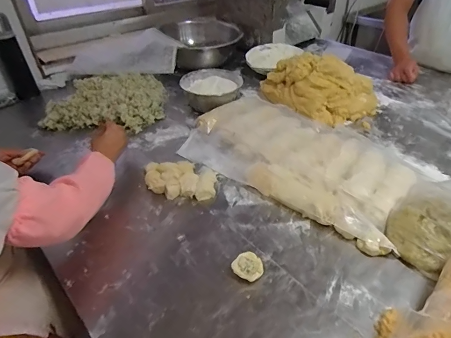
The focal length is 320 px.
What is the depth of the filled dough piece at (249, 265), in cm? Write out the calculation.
Edge pixels: (236, 257), (260, 277)
True span ≈ 5.5 cm
Span in pixels = √((260 - 236)² + (277 - 257)²) = 31 px
Depth = focal length × true span / span in pixels = 320 × 5.5 / 31 = 56.8 cm
